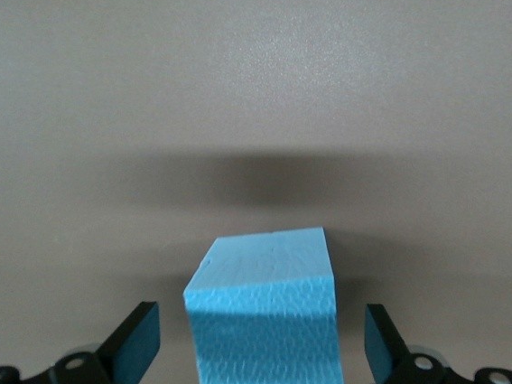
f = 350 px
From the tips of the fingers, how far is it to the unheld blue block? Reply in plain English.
The unheld blue block sits 3.6cm from the gripper's fingertips.
